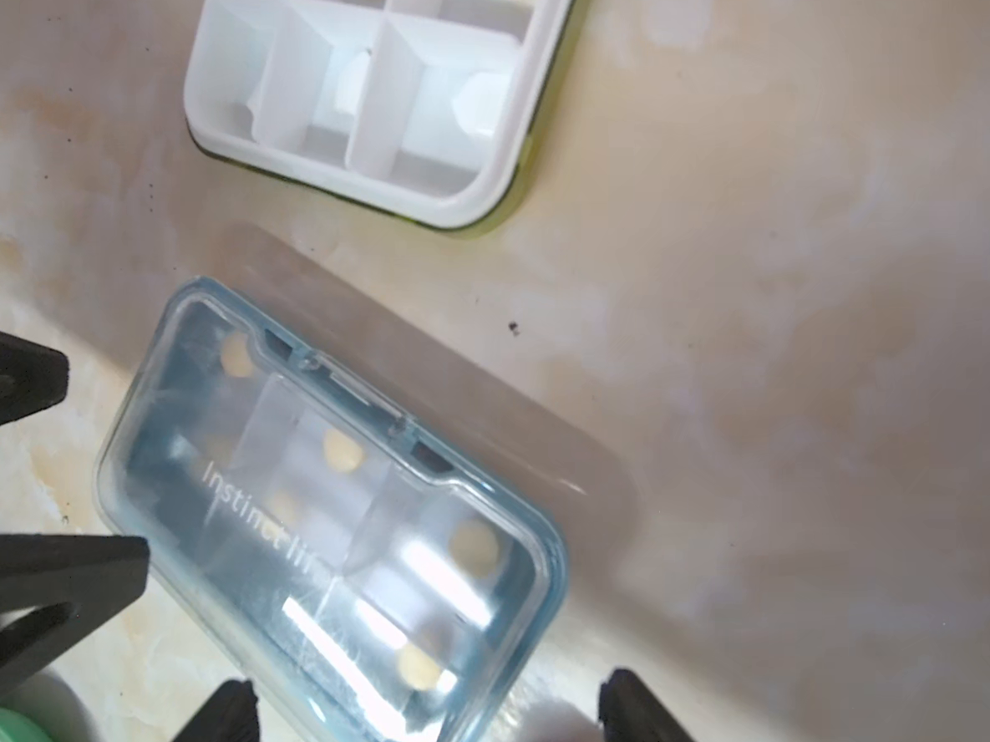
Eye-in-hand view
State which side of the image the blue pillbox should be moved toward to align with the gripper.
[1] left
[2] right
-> [2] right
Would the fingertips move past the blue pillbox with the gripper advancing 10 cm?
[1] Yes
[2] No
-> [1] Yes
